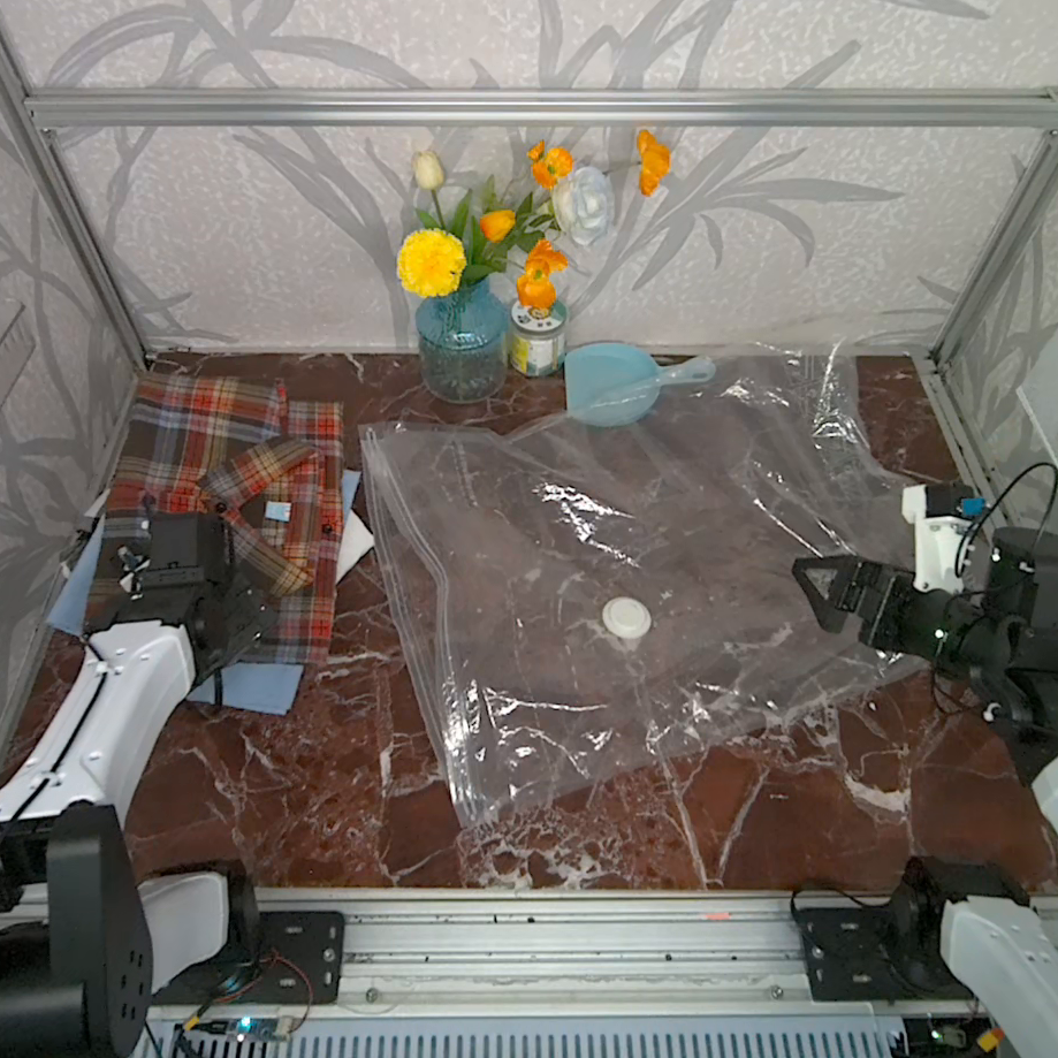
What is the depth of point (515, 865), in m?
0.806
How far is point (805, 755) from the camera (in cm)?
86.9
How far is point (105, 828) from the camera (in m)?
0.422
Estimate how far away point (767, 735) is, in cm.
88.7
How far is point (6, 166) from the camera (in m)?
0.963
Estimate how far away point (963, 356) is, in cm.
124.4
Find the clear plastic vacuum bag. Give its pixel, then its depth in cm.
(592, 617), 96.3 cm
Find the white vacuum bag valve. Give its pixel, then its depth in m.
(624, 616), 0.949 m
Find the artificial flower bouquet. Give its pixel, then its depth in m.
(654, 160), 0.952 m
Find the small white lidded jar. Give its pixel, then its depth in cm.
(535, 336), 116.2 cm
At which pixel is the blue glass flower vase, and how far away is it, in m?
(463, 329), 1.111 m
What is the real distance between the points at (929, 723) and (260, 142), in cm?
99.6
